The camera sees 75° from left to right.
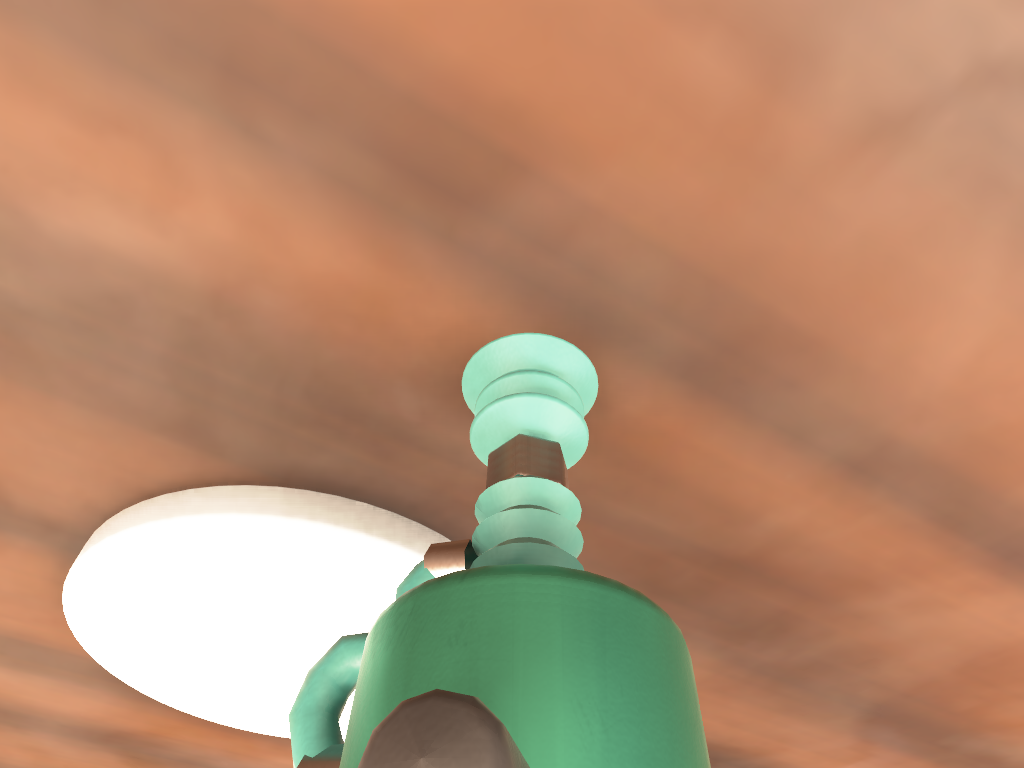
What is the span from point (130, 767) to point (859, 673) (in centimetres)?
26.1

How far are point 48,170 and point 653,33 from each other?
87 mm

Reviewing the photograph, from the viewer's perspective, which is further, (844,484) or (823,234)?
(844,484)

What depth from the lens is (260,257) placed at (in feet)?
0.347

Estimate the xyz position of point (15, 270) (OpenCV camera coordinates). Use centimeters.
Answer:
(-8.1, -1.9, 10.9)

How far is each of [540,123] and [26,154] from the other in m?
0.074

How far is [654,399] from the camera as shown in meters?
0.123

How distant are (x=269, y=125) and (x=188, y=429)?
0.067 metres

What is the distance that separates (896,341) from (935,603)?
0.090 metres

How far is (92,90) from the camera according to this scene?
3.52 inches

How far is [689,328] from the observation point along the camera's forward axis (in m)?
0.112

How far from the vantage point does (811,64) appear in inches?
3.34

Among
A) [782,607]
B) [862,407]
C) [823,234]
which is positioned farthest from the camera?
[782,607]

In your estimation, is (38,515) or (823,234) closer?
(823,234)

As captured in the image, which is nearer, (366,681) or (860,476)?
(366,681)

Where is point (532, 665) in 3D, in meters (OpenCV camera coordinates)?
(0.002, 0.026, 0.062)

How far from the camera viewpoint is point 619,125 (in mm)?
90

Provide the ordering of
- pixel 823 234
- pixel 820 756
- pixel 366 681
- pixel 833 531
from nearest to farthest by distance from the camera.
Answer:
pixel 366 681
pixel 823 234
pixel 833 531
pixel 820 756

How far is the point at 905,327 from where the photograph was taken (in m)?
0.111

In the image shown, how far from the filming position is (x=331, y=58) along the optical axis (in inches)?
3.38

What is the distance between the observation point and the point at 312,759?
77mm

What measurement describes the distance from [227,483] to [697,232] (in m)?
0.108

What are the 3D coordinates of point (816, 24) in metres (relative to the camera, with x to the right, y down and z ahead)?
(0.037, -0.044, 0.082)
